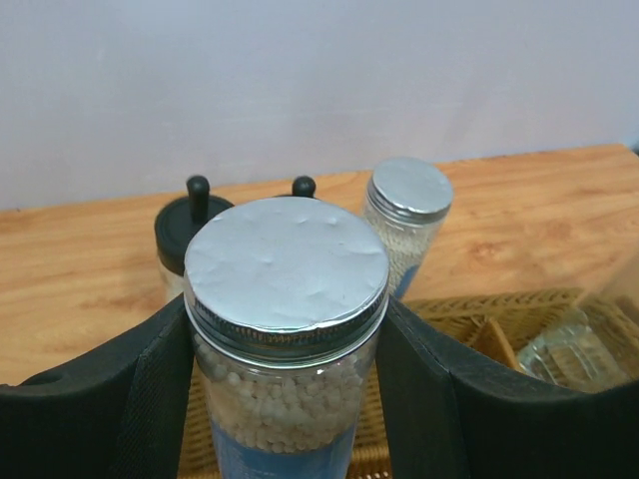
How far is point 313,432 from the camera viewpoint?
0.403 feet

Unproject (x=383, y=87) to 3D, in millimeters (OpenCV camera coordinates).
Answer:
(67, -161, 459)

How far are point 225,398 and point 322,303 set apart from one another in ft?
0.133

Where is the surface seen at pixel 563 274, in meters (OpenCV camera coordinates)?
(0.263, 0.038, 0.474)

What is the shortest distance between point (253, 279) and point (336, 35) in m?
0.353

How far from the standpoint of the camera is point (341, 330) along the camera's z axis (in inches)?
4.06

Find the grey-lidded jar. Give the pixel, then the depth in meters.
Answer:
(286, 269), 0.114 meters

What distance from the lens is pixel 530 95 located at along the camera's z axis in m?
0.545

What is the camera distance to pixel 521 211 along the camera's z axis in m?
0.537

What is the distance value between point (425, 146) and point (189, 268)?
1.593 feet

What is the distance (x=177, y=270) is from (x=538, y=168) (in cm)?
52.4

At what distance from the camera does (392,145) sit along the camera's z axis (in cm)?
52.8

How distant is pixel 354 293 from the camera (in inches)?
4.28

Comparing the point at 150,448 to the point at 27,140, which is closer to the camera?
the point at 150,448

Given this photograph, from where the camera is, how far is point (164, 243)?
282mm

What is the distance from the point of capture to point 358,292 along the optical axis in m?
0.109

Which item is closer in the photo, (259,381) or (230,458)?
(259,381)

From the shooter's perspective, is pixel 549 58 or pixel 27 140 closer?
pixel 27 140
